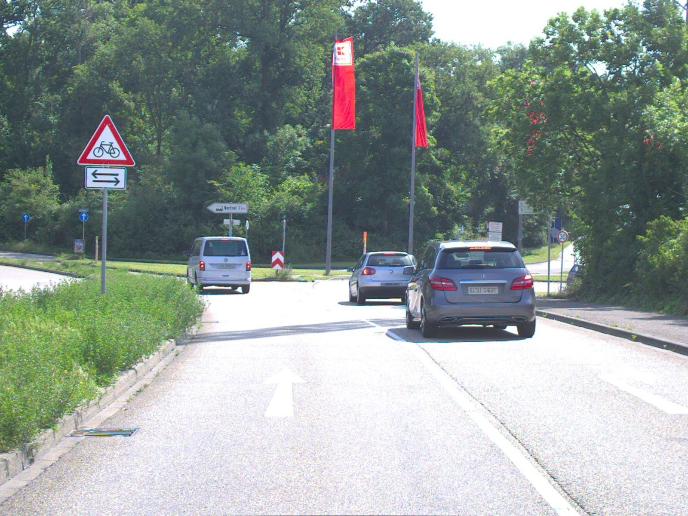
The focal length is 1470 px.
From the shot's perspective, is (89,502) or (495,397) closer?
(89,502)

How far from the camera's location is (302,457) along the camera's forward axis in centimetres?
1115

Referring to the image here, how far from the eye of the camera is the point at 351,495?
30.9 feet

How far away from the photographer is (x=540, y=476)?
399 inches

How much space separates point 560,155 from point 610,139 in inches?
82.3

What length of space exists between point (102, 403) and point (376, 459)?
3.33m

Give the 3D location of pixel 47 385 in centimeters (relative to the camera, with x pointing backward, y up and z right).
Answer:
(-1212, -104, -244)

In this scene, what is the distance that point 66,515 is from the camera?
8.69 metres

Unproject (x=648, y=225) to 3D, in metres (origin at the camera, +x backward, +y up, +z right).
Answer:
(-38.27, 0.83, 7.90)

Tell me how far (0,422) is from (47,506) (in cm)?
78

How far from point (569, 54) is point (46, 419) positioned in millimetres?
31994

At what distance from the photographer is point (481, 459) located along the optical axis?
11.0 meters

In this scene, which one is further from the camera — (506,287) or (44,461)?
(506,287)

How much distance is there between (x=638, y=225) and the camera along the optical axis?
39.7 m

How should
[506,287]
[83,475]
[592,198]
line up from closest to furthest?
[83,475] < [506,287] < [592,198]

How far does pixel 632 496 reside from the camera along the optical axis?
30.4 feet

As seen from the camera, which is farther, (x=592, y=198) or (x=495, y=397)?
(x=592, y=198)

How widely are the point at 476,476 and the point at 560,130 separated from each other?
31813mm

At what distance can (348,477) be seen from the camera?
398 inches

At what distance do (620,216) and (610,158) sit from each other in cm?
206

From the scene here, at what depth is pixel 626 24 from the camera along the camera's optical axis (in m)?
41.7

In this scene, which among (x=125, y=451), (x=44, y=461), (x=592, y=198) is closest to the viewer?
(x=44, y=461)

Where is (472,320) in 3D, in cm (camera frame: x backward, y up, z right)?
(-2203, -93, 192)
